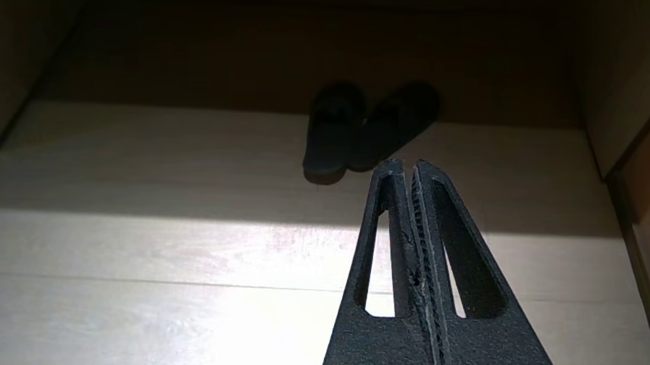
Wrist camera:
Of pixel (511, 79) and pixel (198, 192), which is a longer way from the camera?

Pixel (511, 79)

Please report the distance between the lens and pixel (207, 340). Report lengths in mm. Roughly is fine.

714 millimetres

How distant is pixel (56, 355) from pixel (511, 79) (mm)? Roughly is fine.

1001 millimetres

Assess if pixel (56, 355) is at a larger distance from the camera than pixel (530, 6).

Nope

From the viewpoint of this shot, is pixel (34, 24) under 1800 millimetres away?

Yep

